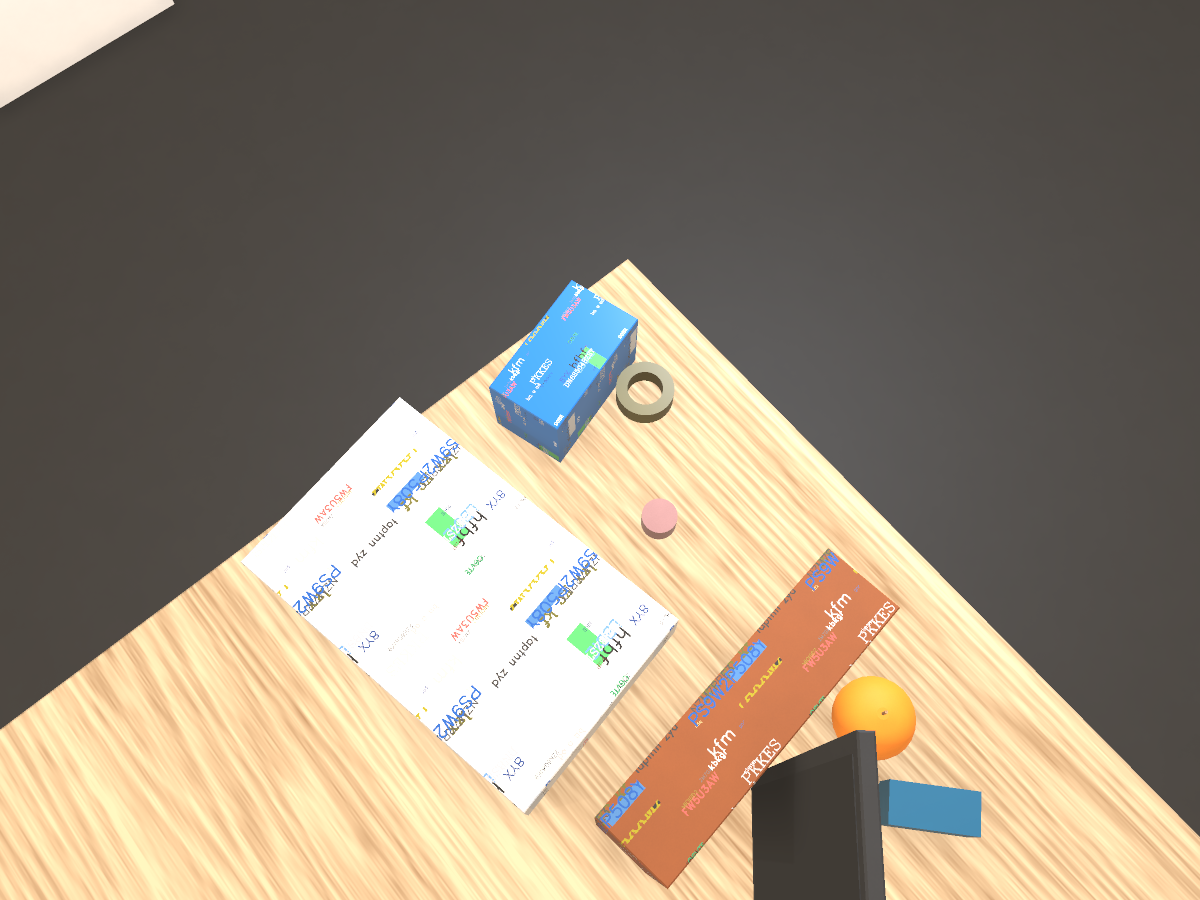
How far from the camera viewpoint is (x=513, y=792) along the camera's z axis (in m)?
0.777

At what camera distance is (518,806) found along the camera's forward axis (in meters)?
0.774

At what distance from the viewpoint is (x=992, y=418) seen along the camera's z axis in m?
1.661

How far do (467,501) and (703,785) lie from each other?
0.366m

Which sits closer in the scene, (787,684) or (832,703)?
(787,684)

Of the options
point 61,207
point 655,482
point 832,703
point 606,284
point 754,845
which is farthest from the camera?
point 61,207

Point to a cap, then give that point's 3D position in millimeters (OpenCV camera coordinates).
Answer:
(659,518), at (51, 58, 888)

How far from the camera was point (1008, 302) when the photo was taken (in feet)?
5.691

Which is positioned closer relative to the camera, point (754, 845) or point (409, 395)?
point (754, 845)

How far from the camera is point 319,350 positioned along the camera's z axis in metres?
1.704

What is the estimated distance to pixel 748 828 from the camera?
820 millimetres

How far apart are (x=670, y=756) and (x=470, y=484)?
357mm

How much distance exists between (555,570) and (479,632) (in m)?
0.077

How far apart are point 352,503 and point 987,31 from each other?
1.641 m

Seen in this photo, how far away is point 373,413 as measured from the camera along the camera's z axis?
166.4 cm

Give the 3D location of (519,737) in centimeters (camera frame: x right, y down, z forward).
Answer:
(-6.1, 21.9, 79.1)

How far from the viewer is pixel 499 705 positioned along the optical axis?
2.622 feet

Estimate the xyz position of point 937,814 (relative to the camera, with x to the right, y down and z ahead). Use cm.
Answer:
(25.7, 27.8, 79.3)
